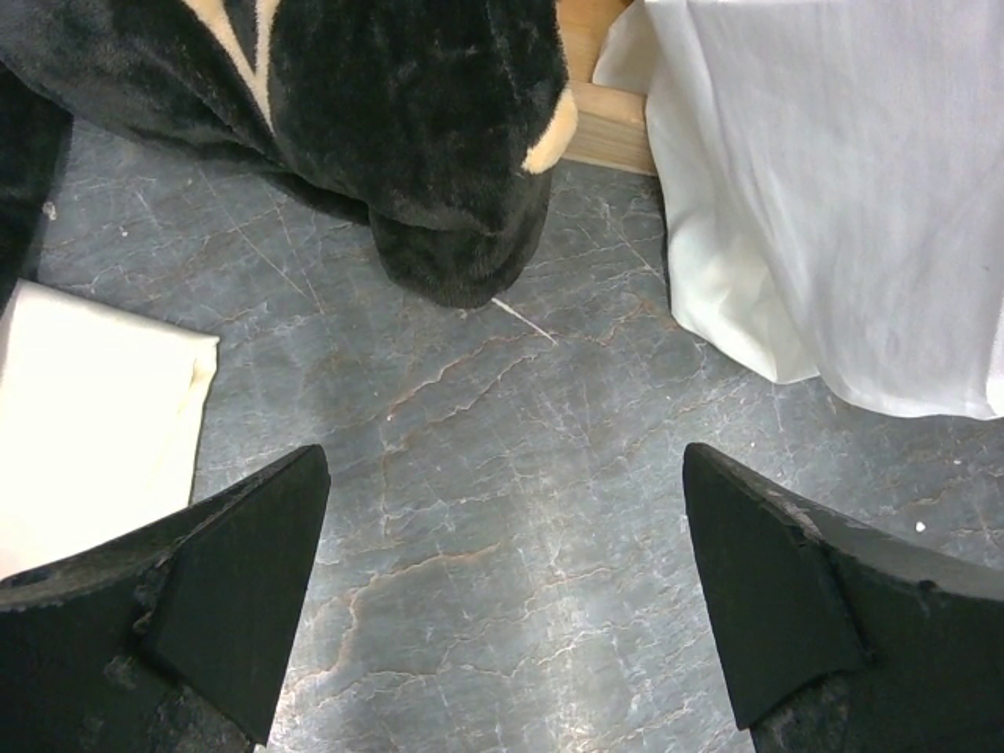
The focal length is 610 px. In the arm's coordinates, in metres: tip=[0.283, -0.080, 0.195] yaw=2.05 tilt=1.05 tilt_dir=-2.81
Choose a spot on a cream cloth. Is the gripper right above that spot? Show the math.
Cream cloth: at (102, 385)
Going straight down, the gripper lands at: (421, 463)
Gap right in the picture ≈ -0.151 m
Gap up in the picture ≈ 0.037 m
Picture right, in the arm's axes = (cos(yaw), sin(yaw)) = (cos(2.05), sin(2.05)) = (-0.461, 0.887)
Picture up, in the arm's axes = (-sin(yaw), cos(yaw)) = (-0.887, -0.461)
Move = gap right × picture right + gap up × picture up = -0.151 × (-0.461, 0.887) + 0.037 × (-0.887, -0.461) = (0.037, -0.151) m
Goal = tip + move = (0.283, -0.080) + (0.037, -0.151) = (0.320, -0.231) m
Distance to move = √(0.037² + (-0.151)²) = 0.155 m
Lined up (within 0.02 m)? 0.155 ≥ 0.02, so no
